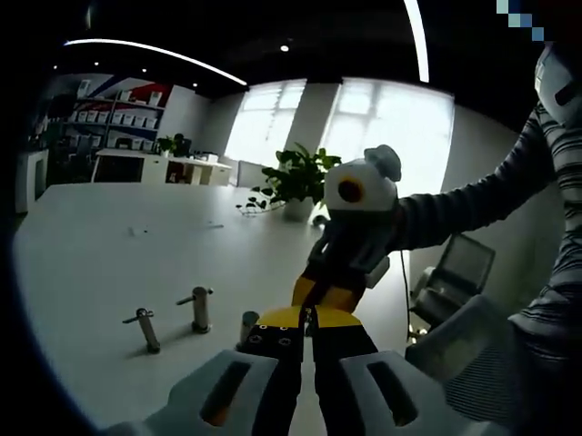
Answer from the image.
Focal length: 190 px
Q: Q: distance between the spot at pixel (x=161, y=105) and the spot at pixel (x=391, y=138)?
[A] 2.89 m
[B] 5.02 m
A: B
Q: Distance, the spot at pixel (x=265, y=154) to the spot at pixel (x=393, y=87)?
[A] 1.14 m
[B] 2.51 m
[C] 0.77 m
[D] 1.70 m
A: B
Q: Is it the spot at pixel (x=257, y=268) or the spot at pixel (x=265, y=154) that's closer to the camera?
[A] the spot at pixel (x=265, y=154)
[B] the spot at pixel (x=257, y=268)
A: B
